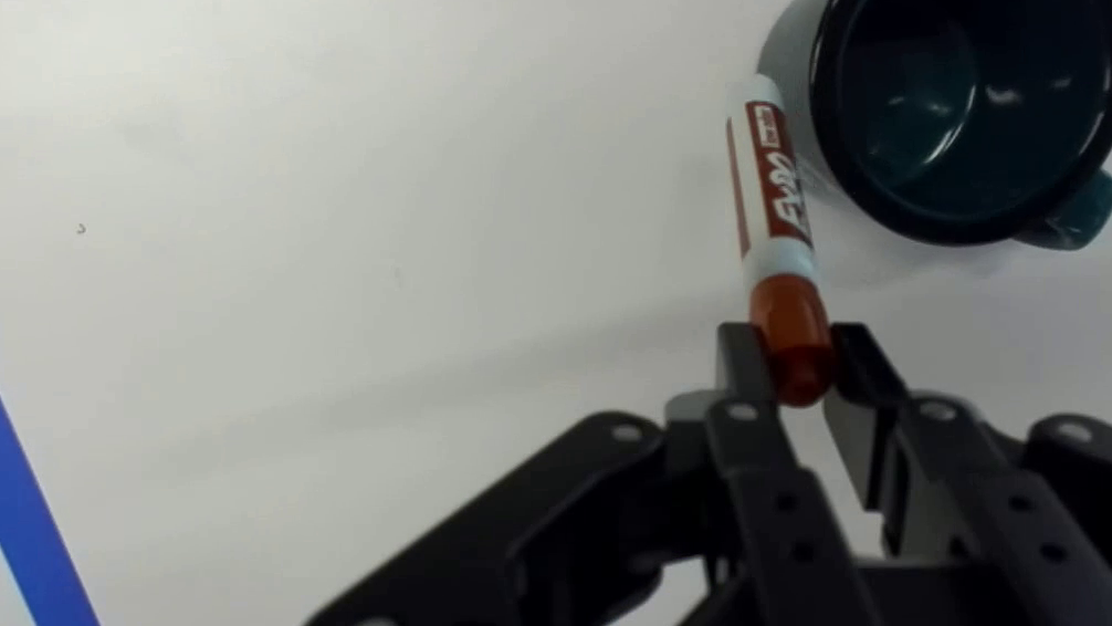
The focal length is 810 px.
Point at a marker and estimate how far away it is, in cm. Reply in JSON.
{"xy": [776, 242], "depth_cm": 18.5}
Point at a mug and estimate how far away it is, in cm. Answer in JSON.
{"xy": [948, 60], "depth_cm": 32.3}
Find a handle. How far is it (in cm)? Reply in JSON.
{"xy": [1071, 226], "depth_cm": 27.4}
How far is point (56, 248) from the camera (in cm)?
31.2
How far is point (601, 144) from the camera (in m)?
0.326
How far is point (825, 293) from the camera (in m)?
0.349
